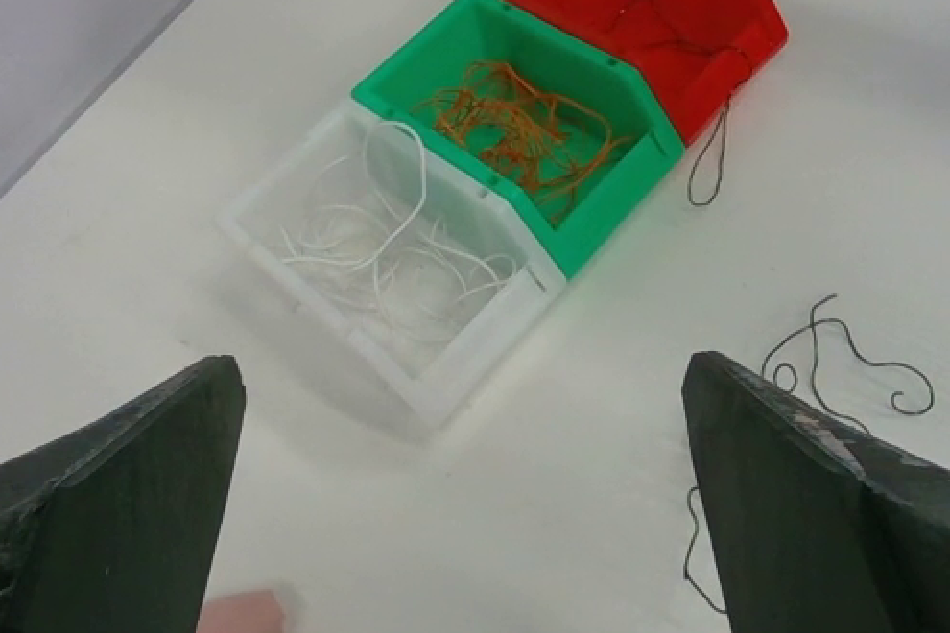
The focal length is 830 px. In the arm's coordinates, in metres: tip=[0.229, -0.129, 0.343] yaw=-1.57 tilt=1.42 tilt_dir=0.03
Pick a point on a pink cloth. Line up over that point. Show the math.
Pink cloth: pixel (240, 618)
Spot straight below the gripper: (597, 618)
Gap right in the picture ≈ -0.180 m
Gap up in the picture ≈ 0.001 m
Picture right, in the arm's axes = (cos(yaw), sin(yaw)) = (cos(-1.57), sin(-1.57)) = (0.001, -1.000)
Picture up, in the arm's axes = (-sin(yaw), cos(yaw)) = (1.000, 0.001)
Move = gap right × picture right + gap up × picture up = -0.180 × (0.001, -1.000) + 0.001 × (1.000, 0.001) = (0.001, 0.180) m
Goal = tip + move = (0.229, -0.129) + (0.001, 0.180) = (0.230, 0.051) m
Distance to move = √(0.001² + 0.180²) = 0.180 m
Already lined up (within 0.02 m)? 0.180 ≥ 0.02, so no
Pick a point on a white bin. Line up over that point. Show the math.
White bin: pixel (427, 286)
Spot straight below the gripper: (597, 618)
Gap right in the picture ≈ -0.093 m
Gap up in the picture ≈ 0.204 m
Picture right, in the arm's axes = (cos(yaw), sin(yaw)) = (cos(-1.57), sin(-1.57)) = (0.001, -1.000)
Picture up, in the arm's axes = (-sin(yaw), cos(yaw)) = (1.000, 0.001)
Move = gap right × picture right + gap up × picture up = -0.093 × (0.001, -1.000) + 0.204 × (1.000, 0.001) = (0.204, 0.093) m
Goal = tip + move = (0.229, -0.129) + (0.204, 0.093) = (0.433, -0.036) m
Distance to move = √(0.204² + 0.093²) = 0.224 m
Already lined up (within 0.02 m)? 0.224 ≥ 0.02, so no
